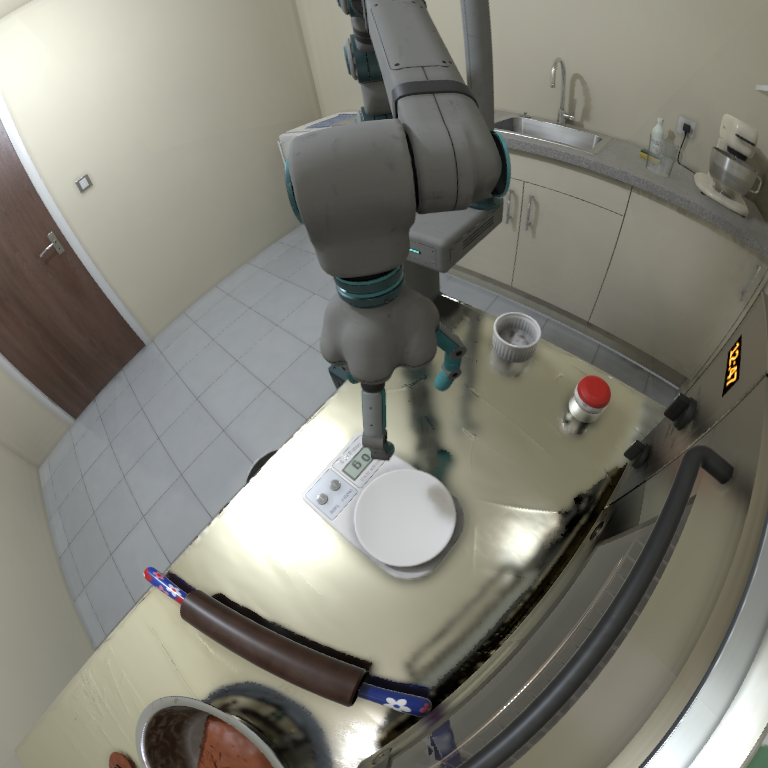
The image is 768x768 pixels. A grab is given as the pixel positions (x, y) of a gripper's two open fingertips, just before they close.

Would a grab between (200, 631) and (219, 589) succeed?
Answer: No

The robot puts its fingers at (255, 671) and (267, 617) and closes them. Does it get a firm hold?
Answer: Yes

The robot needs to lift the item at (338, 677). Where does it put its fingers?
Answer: [[258, 669], [275, 624]]

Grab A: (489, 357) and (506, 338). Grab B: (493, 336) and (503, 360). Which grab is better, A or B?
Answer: A

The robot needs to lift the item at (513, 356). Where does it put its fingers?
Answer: [[488, 346], [536, 358]]

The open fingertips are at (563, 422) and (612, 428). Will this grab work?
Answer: No

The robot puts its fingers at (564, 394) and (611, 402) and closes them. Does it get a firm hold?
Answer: Yes

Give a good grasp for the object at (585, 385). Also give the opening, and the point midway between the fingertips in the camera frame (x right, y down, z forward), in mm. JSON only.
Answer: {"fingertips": [[570, 386], [608, 413]], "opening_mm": 82, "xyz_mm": [339, 26, 494]}

